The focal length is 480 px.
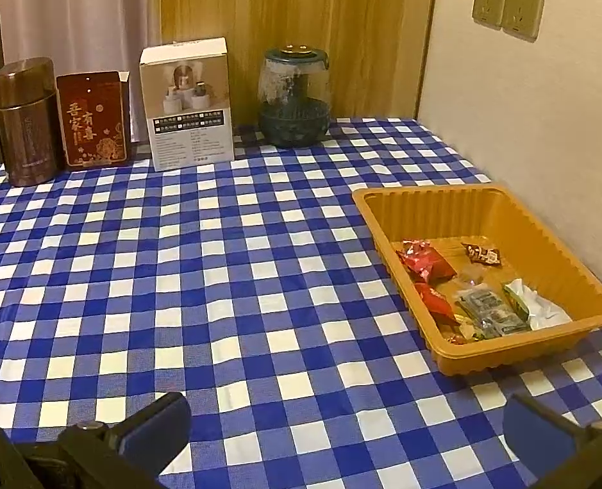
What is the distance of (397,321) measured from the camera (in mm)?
470

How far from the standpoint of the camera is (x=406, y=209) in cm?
57.3

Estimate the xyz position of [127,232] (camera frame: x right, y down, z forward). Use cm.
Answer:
(-22.8, -1.8, 60.1)

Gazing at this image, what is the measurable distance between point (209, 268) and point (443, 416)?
303 millimetres

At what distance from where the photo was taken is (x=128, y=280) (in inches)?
20.45

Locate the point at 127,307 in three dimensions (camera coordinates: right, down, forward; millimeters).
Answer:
(-185, 64, 483)

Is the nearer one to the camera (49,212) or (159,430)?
(159,430)

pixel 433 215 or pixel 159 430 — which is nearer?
pixel 159 430

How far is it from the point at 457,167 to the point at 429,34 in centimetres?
30.5

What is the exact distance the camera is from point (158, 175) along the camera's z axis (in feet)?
2.39

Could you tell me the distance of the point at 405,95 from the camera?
0.94 meters

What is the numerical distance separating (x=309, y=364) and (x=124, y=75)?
1.859ft

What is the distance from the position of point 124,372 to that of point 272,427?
14.9cm

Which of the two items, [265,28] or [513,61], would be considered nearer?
[513,61]

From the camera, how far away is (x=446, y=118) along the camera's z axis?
33.92 inches

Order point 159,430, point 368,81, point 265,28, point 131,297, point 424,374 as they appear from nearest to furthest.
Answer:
1. point 159,430
2. point 424,374
3. point 131,297
4. point 265,28
5. point 368,81

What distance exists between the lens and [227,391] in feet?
1.30

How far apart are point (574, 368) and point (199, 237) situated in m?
0.46

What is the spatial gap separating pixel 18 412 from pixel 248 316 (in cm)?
24.7

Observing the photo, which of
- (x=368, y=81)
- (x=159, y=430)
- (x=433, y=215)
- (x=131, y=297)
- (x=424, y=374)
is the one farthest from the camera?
(x=368, y=81)

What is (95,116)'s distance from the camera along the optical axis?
699 millimetres

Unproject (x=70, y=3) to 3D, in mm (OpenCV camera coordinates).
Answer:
(-796, -826, 1349)

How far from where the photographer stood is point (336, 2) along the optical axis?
793 mm
